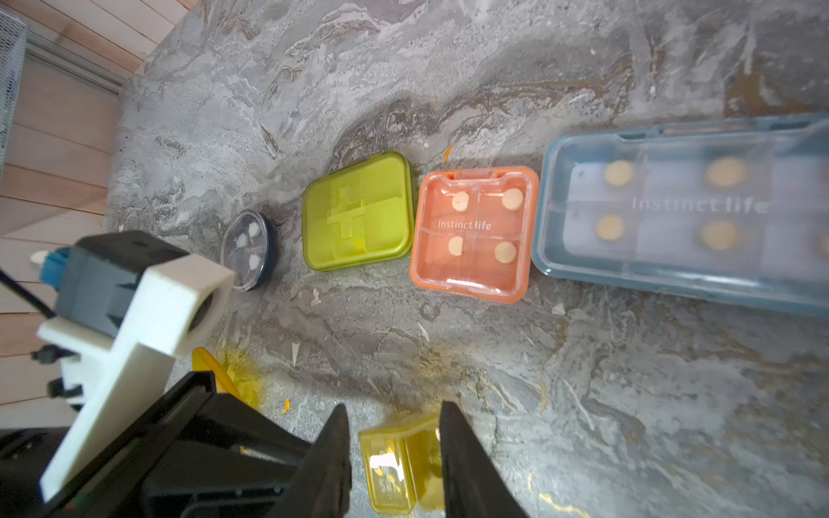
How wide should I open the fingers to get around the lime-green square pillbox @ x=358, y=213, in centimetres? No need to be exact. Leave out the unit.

7

